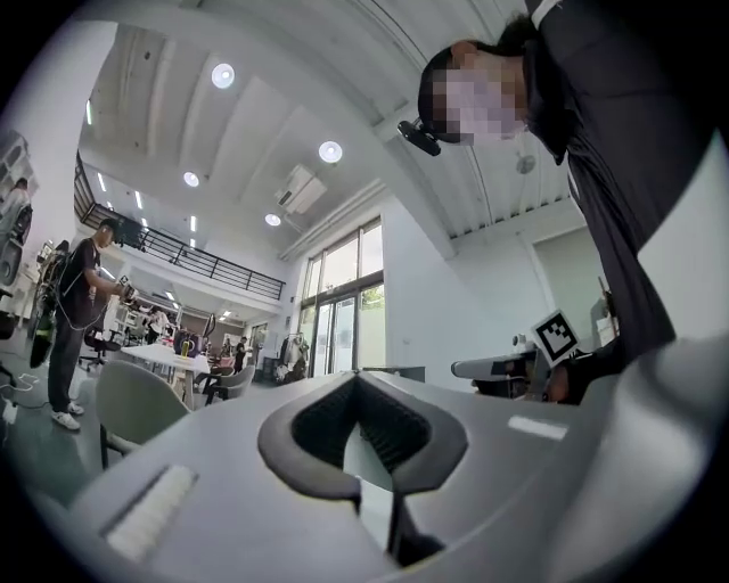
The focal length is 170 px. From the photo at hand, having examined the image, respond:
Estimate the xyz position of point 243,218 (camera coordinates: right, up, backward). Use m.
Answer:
(-4.572, 2.729, -5.504)

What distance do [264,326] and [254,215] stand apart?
454.7 cm

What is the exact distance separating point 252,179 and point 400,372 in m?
6.305

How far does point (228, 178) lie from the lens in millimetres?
4178

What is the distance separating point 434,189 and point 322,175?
389.3 centimetres

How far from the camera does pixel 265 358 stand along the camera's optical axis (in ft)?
16.654

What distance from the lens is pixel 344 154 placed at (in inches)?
146.21

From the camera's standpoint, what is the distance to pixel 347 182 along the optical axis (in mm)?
4508

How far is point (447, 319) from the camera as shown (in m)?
2.292

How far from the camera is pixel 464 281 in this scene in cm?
228.0

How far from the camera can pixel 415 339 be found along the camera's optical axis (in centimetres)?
251.6

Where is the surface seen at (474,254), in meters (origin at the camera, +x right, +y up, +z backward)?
(1.642, 0.521, -2.269)

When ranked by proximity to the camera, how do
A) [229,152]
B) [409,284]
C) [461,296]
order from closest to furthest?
[461,296] → [409,284] → [229,152]

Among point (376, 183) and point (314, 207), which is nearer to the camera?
point (376, 183)

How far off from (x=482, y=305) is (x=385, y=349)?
1.636 meters

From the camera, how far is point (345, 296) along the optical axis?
4366 millimetres

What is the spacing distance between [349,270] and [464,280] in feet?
10.154

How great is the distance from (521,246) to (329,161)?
13.620ft

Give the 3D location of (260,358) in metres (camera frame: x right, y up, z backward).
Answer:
(-3.412, -2.276, -4.989)

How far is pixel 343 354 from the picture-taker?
3.888 m

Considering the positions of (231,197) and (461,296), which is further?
(231,197)

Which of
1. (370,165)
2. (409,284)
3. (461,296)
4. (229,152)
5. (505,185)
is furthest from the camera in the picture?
(229,152)

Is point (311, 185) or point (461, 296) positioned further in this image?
point (311, 185)
